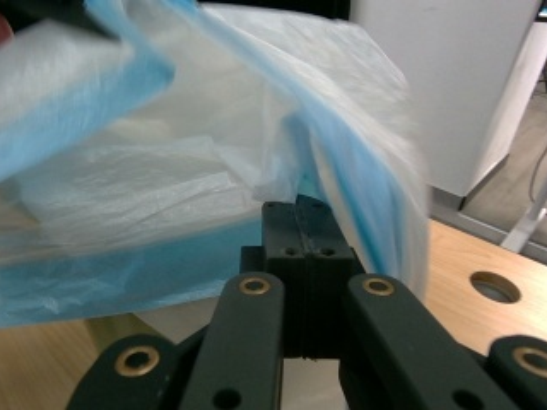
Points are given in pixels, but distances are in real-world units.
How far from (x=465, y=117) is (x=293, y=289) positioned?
1.78 metres

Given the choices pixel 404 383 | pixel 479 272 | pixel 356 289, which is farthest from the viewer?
pixel 479 272

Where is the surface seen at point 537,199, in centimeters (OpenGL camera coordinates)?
(113.1, 2.6, -162.3)

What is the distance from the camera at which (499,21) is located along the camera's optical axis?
4.645ft

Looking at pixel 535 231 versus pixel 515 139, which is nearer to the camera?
pixel 535 231

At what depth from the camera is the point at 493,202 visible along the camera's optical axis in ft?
5.94

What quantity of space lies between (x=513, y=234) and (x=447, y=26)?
0.89 m

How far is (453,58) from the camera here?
1553mm

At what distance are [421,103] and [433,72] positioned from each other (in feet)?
0.46

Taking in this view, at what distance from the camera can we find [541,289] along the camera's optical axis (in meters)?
0.41

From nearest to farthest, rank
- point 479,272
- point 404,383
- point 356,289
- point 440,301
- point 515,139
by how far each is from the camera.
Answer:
point 404,383
point 356,289
point 440,301
point 479,272
point 515,139

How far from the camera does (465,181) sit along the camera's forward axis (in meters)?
1.72

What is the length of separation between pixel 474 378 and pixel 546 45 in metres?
2.21

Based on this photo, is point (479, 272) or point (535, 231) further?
point (535, 231)

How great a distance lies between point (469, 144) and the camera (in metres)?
1.65

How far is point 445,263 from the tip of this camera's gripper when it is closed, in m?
0.38

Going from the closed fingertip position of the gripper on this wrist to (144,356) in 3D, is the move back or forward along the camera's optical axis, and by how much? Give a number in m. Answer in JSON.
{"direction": "back", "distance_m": 0.056}

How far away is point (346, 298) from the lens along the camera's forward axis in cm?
7.3

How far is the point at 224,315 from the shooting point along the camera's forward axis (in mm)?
62

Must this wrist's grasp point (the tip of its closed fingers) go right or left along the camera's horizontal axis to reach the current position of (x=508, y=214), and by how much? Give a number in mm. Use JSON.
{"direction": "right", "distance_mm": 1067}

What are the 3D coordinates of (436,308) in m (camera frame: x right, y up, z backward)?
(0.161, -0.103, -0.373)

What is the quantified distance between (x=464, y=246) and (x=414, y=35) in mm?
1426

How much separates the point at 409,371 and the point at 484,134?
180.2cm

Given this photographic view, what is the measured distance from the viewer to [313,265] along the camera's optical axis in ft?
0.26

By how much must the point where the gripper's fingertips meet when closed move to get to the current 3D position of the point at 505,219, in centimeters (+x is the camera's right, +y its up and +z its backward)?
(102.7, -5.8, -157.3)

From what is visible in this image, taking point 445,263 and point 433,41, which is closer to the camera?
point 445,263

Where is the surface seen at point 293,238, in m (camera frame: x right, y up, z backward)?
(0.005, -0.008, -0.089)
